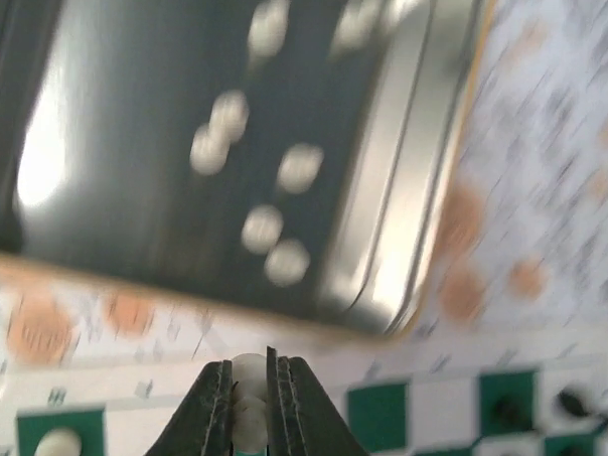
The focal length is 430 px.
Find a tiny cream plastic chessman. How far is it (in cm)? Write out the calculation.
Position in the image: (263, 224)
Edge pixels: (252, 253), (271, 207)
Size in pixels = √((271 - 252)² + (253 - 207)²) = 50 px
Real size ≈ 2.3 cm
Distance from the camera = focal length × real size / size in pixels = 430 × 2.3 / 50 = 19.8 cm
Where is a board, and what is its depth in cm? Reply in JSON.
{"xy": [417, 393], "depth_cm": 21.6}
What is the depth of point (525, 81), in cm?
22.2
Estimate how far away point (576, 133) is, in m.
0.228
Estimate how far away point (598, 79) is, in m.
0.229
